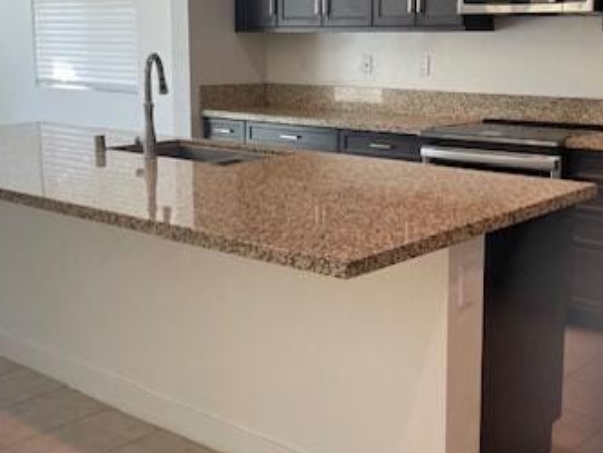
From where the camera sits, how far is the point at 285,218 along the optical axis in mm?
2095

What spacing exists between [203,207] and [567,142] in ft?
6.73

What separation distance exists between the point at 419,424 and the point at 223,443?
793 mm

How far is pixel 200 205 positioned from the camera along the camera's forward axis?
2274mm

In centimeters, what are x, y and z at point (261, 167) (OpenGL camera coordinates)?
(-13, 20, -286)

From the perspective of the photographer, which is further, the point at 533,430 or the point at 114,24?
the point at 114,24

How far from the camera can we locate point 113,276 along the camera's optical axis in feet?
10.1

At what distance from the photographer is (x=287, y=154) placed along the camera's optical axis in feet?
10.4

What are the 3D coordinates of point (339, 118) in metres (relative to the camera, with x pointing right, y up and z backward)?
(0.21, 0.60, -4.73)

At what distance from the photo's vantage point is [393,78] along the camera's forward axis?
5.09 meters

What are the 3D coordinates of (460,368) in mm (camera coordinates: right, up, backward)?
(417, -370, -2260)

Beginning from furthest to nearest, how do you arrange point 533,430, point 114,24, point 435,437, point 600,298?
point 114,24
point 600,298
point 533,430
point 435,437

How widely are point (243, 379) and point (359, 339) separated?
505 mm

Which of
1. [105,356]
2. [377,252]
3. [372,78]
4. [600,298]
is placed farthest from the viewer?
[372,78]

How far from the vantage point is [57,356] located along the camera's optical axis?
135 inches

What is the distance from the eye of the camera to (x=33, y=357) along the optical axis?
354 cm

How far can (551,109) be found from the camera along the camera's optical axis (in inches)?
173

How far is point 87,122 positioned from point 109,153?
393 cm

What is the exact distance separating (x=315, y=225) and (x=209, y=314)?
2.95 feet

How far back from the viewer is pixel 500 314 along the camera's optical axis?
240cm

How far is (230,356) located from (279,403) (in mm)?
231

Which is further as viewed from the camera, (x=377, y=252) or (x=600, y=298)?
(x=600, y=298)
